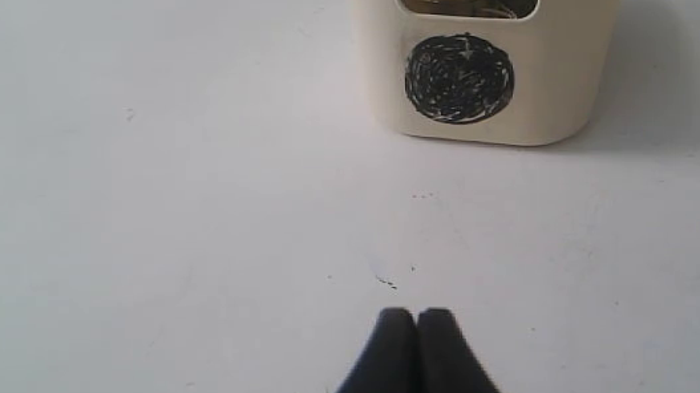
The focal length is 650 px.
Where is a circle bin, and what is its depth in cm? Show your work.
Pixel: (508, 81)
Edge pixels: (352, 19), (614, 19)
Size in the image = 614 − 352 = 262 px
True size ≈ 15.1 cm
Distance = focal length × true size ÷ size in the image = 650 × 15.1 ÷ 262 = 37.5 cm
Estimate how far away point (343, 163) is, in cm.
41.7
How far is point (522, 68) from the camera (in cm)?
37.7
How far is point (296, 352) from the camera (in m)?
0.303
